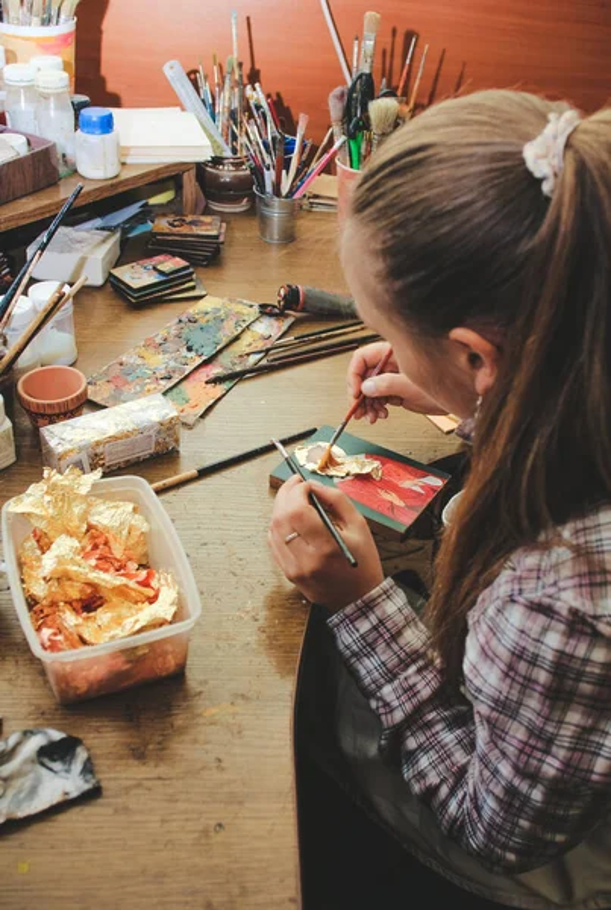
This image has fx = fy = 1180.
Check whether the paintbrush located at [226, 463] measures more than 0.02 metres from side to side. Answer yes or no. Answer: no
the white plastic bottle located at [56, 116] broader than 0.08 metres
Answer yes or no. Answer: no
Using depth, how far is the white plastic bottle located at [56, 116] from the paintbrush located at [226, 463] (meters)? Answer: Around 0.5 metres, point to point.
